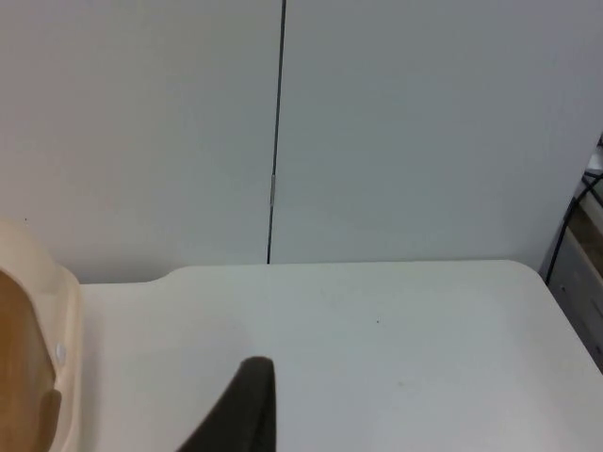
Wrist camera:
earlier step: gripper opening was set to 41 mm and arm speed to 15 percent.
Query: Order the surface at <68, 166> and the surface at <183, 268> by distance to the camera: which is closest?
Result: surface at <68, 166>
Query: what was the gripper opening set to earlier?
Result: 41 mm
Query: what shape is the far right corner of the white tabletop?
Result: rounded
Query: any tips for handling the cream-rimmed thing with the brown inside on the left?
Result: go slowly and grip it gently by the rim
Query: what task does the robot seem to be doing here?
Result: it's not clear, since the visible part of the table is mostly empty.
